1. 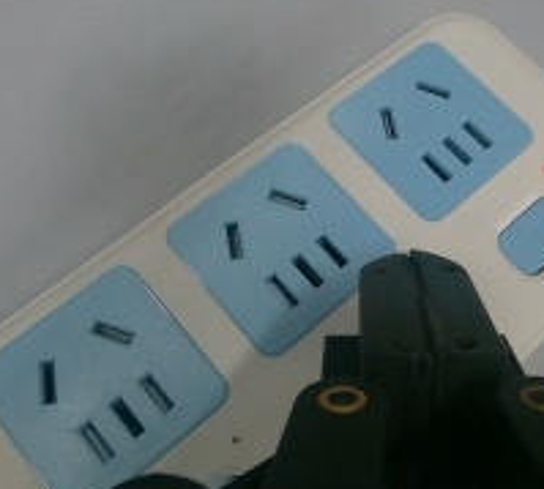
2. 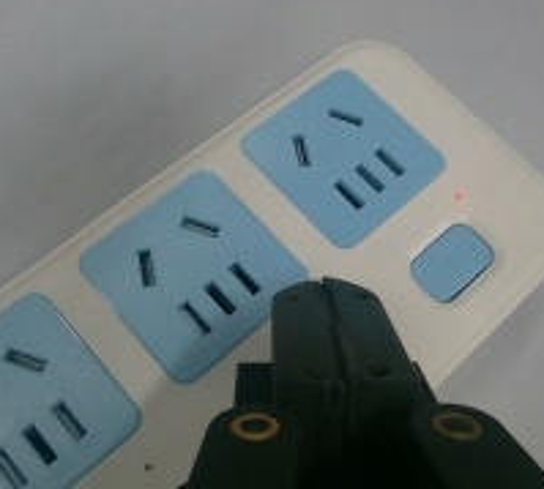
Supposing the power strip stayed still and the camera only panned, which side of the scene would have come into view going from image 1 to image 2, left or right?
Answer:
right
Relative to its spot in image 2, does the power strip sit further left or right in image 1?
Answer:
right
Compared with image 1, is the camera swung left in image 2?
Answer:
no
